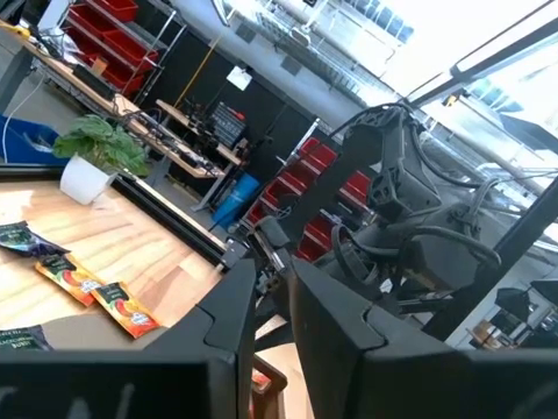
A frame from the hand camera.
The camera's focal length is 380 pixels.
Prompt: I'm aiming for the dark sachet at 12,236: left or right from here? Format: JSON
Response: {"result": "left"}

Prompt: How far to go forward till I'm level with the dark sachet at 12,236 in inches? Format: JSON
Response: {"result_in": 11.3}

